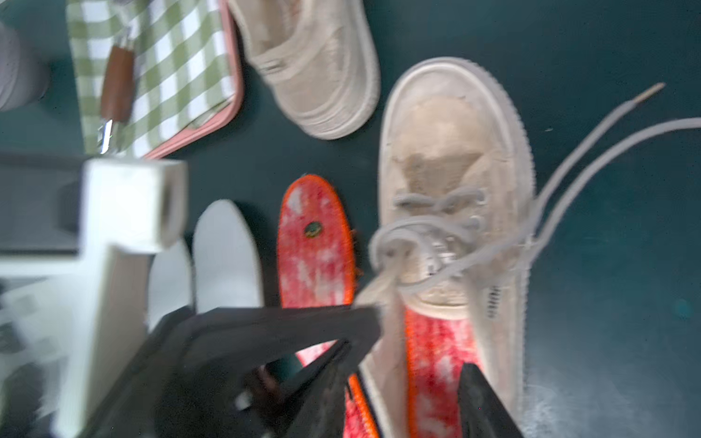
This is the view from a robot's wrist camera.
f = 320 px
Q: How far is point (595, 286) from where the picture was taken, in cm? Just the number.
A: 18.1
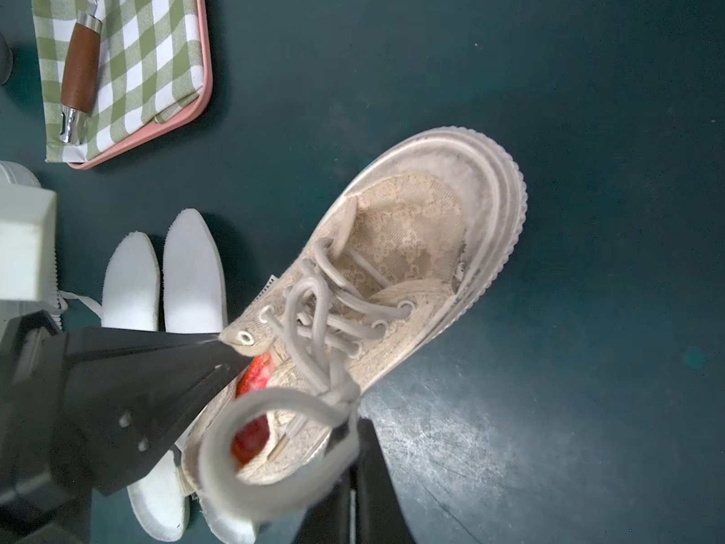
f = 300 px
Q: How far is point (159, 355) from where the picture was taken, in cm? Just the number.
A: 14.5
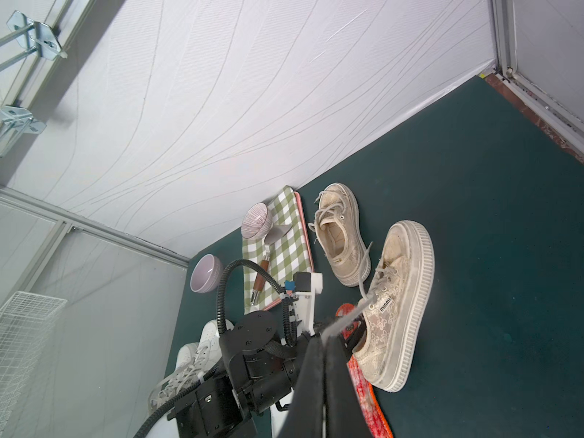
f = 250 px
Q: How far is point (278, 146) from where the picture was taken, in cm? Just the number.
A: 65.7
